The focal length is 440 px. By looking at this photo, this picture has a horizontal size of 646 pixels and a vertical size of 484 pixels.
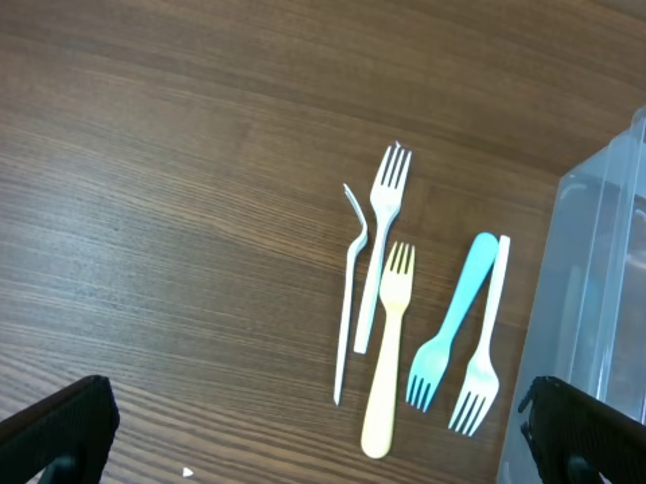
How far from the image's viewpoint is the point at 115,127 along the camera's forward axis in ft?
1.14

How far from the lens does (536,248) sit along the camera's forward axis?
0.38m

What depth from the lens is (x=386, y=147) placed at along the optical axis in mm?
384

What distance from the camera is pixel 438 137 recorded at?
39.6 centimetres

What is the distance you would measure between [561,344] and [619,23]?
14.84 inches

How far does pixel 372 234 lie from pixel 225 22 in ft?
0.77

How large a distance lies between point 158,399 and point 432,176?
280mm

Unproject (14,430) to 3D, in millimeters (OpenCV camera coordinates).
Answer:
(-48, 29, 67)

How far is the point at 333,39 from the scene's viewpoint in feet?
1.34

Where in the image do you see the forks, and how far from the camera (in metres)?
[380, 424], 0.313 metres

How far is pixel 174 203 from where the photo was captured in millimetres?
339

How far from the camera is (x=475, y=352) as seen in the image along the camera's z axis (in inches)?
13.39

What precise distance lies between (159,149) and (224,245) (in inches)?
3.74

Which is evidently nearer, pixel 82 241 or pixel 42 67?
pixel 82 241

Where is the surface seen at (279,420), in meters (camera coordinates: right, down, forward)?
(-0.031, 0.126, 0.307)

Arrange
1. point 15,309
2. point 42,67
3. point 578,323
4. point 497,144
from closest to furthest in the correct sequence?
1. point 15,309
2. point 578,323
3. point 42,67
4. point 497,144

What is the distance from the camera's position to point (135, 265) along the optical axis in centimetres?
32.1

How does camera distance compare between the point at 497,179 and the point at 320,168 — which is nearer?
the point at 320,168
